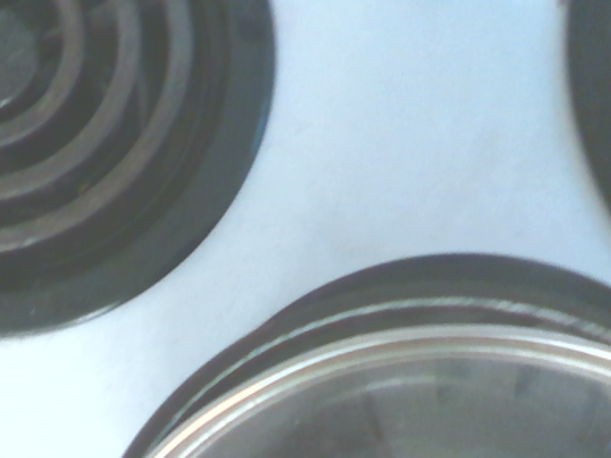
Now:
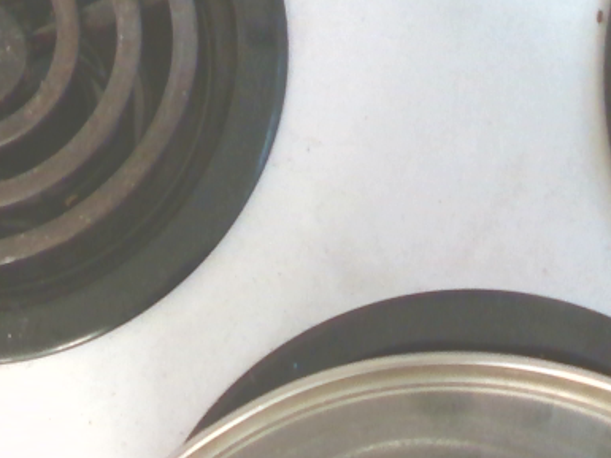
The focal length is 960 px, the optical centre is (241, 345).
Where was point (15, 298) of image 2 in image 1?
[36, 277]
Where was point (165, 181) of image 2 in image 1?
[169, 165]
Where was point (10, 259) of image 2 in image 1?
[30, 241]
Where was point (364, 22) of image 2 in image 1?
[346, 13]
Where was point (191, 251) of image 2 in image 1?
[194, 228]
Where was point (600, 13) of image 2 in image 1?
out of view
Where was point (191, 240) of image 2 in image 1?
[194, 218]
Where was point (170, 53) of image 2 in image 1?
[169, 48]
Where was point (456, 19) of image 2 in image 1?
[430, 7]
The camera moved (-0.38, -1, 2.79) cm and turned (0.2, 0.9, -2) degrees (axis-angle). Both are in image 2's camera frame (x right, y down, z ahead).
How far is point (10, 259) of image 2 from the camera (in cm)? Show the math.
Same point in image 1: (30, 241)
Lens distortion: small
With the camera's turn undone = (30, 241) rotated by (-0.2, -0.9, 2) degrees = (18, 236)
Parallax in y = 236 - 259 = -23 px
Pixels from centre = 236 - 345 = -109 px
Depth = (focal length * move down - pixels from centre * move ahead) / parallax = (960 * (-1) - (-109) * 2.79) / (-23) = (-960 - (-304.11)) / (-23) = -655.89 / (-23) = 28.5 cm
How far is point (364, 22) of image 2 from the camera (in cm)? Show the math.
Same point in image 1: (346, 13)
Lens distortion: small
With the camera's turn undone = (346, 13) rotated by (-0.2, -0.9, 2) degrees = (342, 21)
Parallax in x = 342 - 364 = -22 px
Pixels from centre = 342 - 241 = 101 px
Depth = (focal length * move right - pixels from centre * move ahead) / parallax = (960 * (-0.38) - 101 * 2.79) / (-22) = (-364.8 - 281.79) / (-22) = -646.59 / (-22) = 29.4 cm
